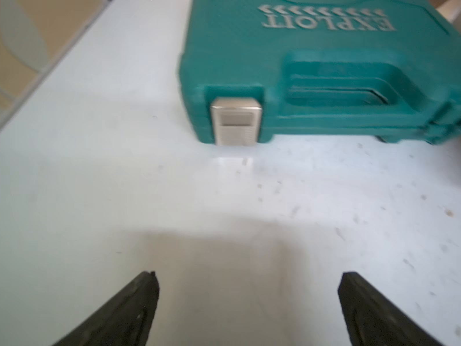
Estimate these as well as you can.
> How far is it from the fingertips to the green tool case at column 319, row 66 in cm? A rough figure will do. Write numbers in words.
Fifteen centimetres
